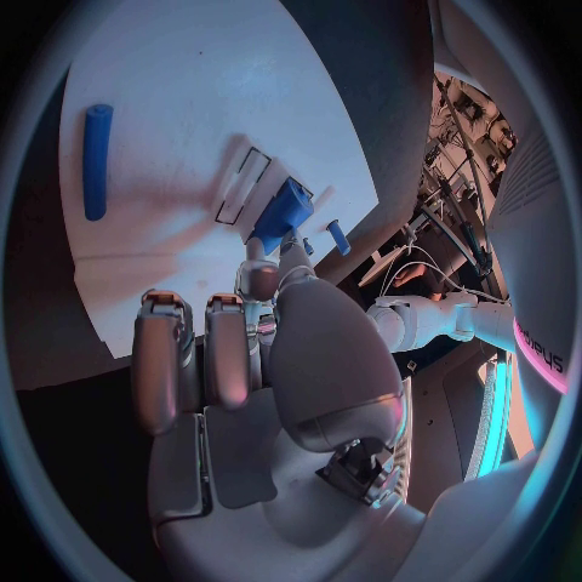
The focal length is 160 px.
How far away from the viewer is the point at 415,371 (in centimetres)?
246.8

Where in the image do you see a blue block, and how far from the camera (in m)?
(280, 212), 0.122 m

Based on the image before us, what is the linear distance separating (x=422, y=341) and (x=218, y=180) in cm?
50.3

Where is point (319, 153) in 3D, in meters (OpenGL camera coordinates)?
(0.030, 0.101, -0.128)

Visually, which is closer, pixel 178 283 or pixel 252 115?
pixel 252 115

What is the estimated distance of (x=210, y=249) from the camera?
6.03 inches

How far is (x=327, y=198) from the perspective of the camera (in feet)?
0.617

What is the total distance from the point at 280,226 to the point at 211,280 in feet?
0.392

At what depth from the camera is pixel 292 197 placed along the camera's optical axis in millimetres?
114

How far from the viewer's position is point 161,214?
0.093 m

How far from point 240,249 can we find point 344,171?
0.469ft

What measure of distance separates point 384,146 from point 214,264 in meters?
0.249

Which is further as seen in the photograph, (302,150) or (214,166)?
(302,150)

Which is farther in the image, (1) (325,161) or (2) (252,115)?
(1) (325,161)

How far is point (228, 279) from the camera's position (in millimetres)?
218

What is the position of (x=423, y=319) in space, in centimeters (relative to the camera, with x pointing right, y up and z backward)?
(35.4, -6.1, -33.0)

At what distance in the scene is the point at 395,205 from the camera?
34.6cm

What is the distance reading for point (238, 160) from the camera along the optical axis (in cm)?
9.6
